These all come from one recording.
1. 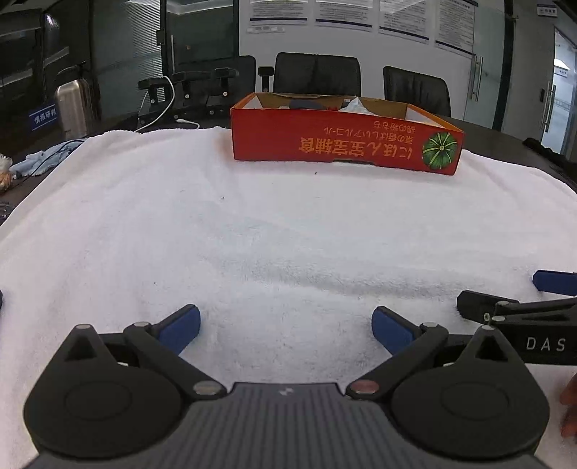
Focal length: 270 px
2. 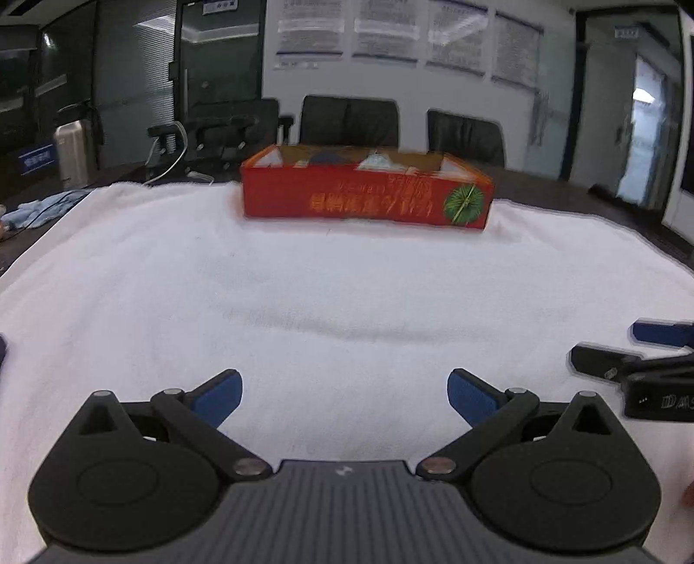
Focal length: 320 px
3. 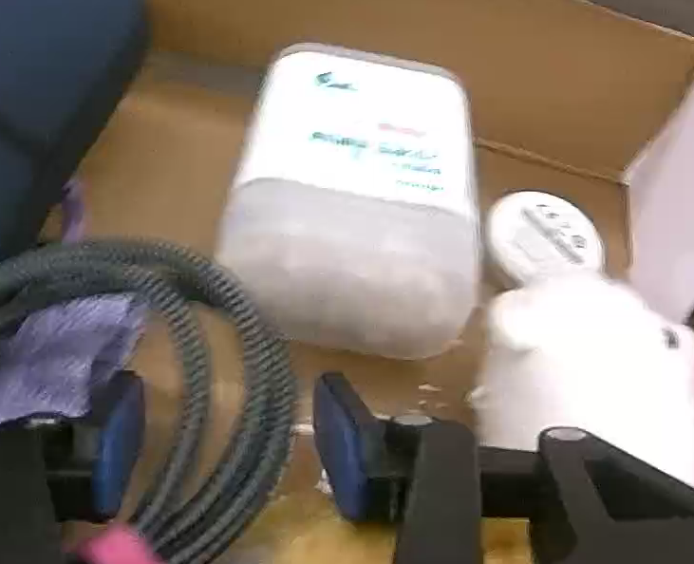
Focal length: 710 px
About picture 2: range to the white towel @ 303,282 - 10.6 inches.
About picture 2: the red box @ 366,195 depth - 14.8 inches.
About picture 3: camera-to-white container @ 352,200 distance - 6.7 inches.
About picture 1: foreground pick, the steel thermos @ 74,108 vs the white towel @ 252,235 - The white towel.
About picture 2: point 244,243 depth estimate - 12.9 inches.
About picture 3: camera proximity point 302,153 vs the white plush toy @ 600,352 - The white plush toy @ 600,352.
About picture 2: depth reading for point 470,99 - 97.2 inches.
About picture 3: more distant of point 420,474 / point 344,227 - Point 344,227.
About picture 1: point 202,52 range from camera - 88.8 inches.
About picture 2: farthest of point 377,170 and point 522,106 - Point 522,106.
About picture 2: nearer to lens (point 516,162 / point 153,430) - Point 153,430.
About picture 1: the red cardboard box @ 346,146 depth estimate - 12.5 inches.
